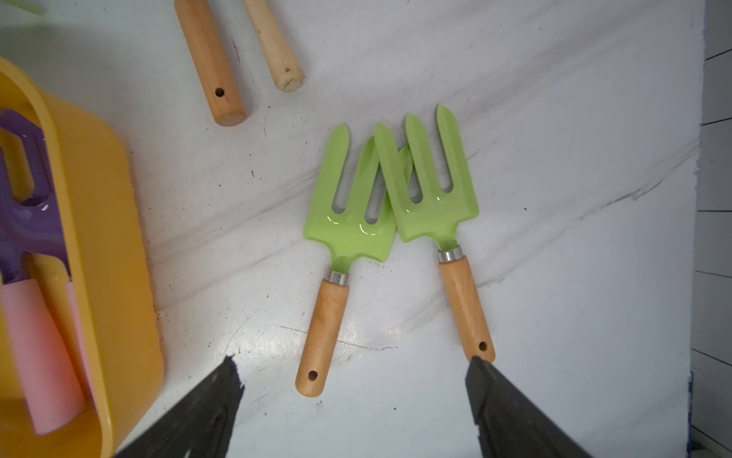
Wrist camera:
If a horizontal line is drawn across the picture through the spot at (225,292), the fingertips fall below it.
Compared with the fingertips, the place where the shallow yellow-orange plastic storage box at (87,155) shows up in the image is higher.
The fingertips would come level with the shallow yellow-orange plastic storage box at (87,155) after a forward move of 80 mm.
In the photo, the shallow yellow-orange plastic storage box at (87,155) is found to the left of the gripper.
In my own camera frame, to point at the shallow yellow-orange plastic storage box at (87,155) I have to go up.
